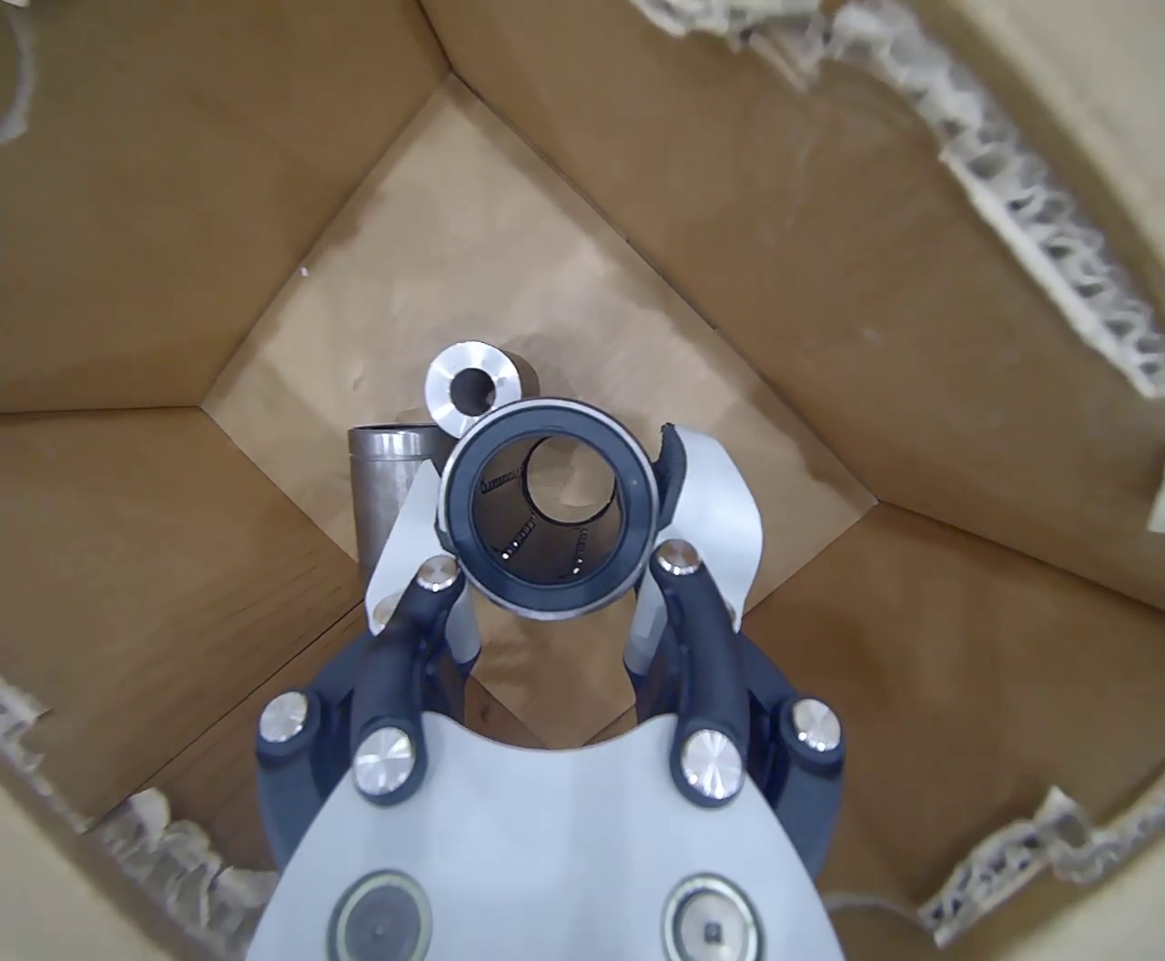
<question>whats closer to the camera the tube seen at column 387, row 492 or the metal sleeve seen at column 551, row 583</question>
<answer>metal sleeve</answer>
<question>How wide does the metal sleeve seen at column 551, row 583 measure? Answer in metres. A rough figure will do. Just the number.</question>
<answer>0.05</answer>
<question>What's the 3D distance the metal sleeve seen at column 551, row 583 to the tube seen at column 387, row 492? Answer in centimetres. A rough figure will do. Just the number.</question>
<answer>11</answer>
